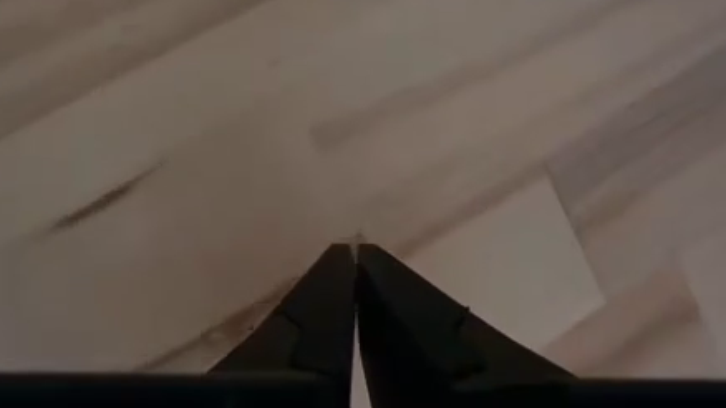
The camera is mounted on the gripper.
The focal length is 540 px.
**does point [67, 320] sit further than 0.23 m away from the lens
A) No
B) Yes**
A) No

